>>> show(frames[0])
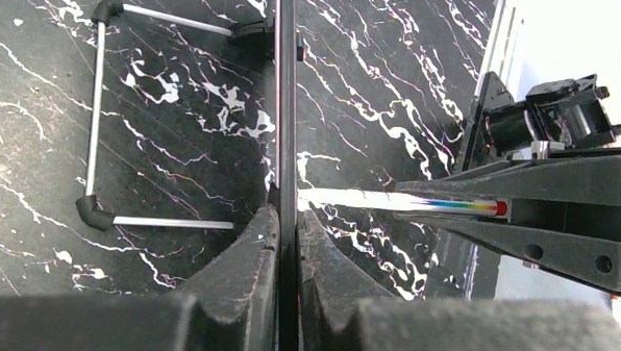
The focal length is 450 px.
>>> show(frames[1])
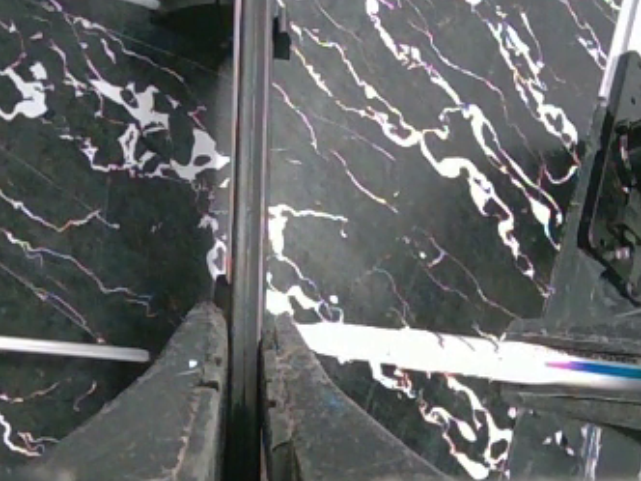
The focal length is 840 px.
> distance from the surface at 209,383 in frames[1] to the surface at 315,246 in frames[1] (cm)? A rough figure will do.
They're about 30 cm apart.
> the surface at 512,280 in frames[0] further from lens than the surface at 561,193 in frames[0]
Yes
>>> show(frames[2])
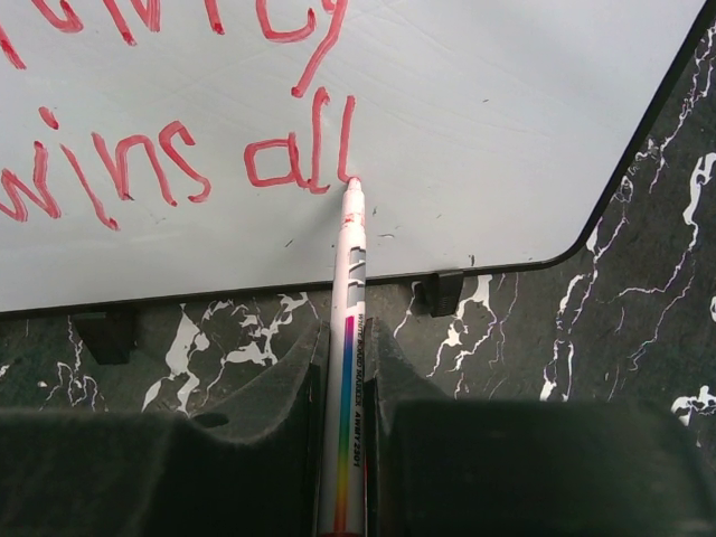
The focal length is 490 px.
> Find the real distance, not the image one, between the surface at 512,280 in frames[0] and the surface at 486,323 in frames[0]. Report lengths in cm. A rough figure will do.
~62 cm
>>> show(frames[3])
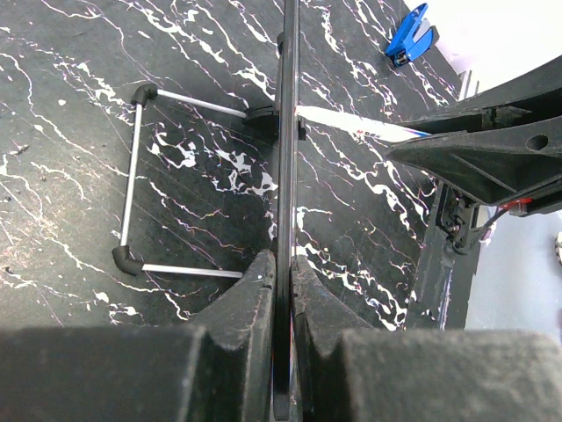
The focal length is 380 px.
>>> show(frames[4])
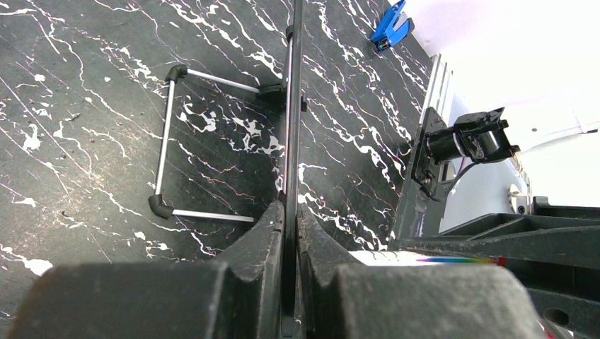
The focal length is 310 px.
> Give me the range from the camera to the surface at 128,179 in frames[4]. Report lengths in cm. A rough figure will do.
Somewhere near 27 cm.
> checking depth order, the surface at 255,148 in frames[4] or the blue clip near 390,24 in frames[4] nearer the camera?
Closer: the surface at 255,148 in frames[4]
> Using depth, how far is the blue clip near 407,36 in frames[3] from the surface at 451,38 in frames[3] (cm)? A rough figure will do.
17 cm or so.
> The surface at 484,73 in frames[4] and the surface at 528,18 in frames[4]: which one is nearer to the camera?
The surface at 528,18 in frames[4] is closer.
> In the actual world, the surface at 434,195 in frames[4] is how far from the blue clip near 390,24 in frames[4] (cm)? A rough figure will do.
They're about 34 cm apart.
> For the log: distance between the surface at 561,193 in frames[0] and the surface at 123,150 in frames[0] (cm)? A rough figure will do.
It comes to 26 cm.
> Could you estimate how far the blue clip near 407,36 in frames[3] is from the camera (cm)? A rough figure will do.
Somewhere near 58 cm.
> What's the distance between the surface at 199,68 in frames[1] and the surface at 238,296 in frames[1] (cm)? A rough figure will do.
Looks like 27 cm.
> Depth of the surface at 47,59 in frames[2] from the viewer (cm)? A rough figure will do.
It's about 13 cm away.
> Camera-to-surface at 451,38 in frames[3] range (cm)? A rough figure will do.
Its depth is about 69 cm.
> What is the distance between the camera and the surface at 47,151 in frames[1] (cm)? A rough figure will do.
Close to 32 cm.
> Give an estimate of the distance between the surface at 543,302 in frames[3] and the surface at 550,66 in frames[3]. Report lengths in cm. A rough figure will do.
It's about 68 cm.
